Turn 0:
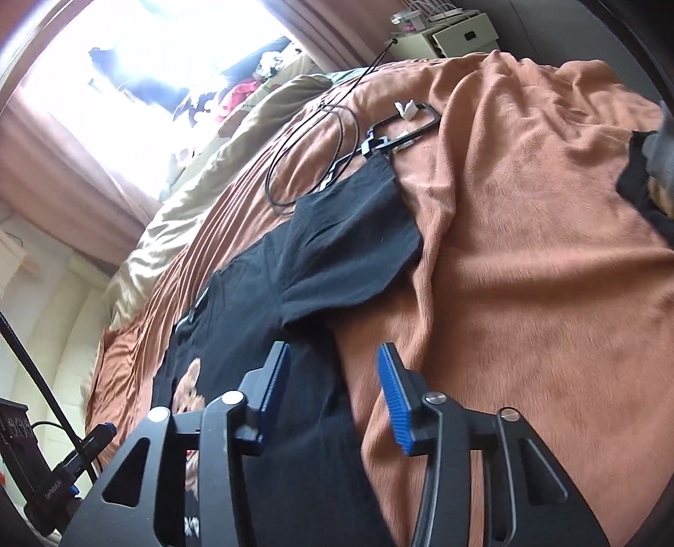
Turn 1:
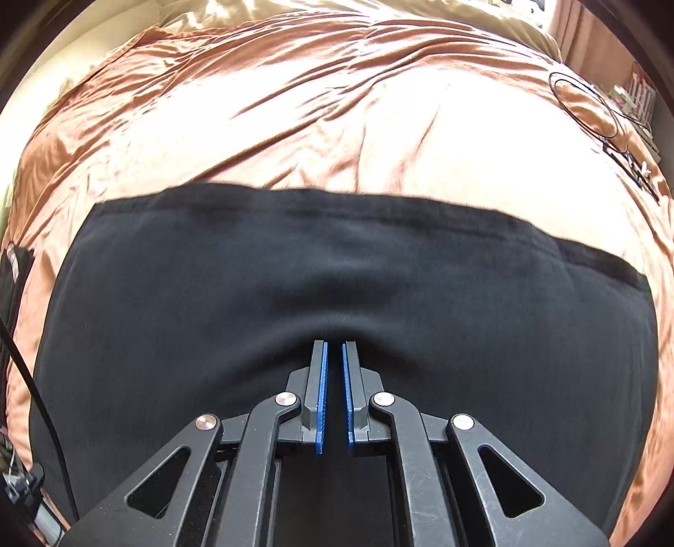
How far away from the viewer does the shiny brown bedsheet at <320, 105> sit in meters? In this image, the depth of the shiny brown bedsheet at <320, 105> is roughly 0.220 m.
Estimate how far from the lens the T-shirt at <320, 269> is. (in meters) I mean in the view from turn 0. The T-shirt at <320, 269> is at a depth of 0.250 m.
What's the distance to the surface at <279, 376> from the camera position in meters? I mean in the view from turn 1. The distance from the camera to the surface at <279, 376> is 0.118 m.
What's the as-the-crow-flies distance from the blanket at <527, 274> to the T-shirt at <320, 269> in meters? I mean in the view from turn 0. The estimated distance from the T-shirt at <320, 269> to the blanket at <527, 274> is 0.178 m.
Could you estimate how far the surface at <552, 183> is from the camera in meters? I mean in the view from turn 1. The surface at <552, 183> appears at a camera distance of 0.162 m.
